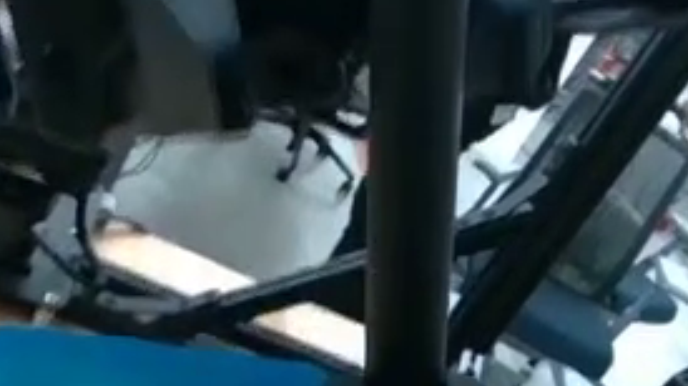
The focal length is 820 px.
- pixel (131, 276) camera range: 66.3 centimetres
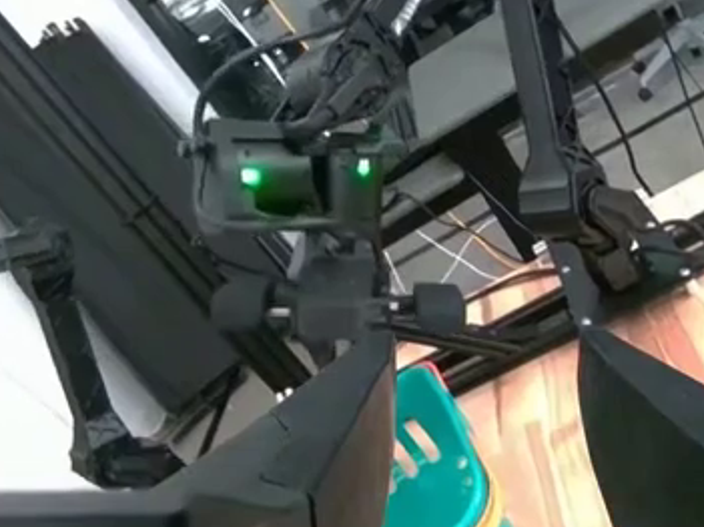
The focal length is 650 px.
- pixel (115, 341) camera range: 327.9 centimetres
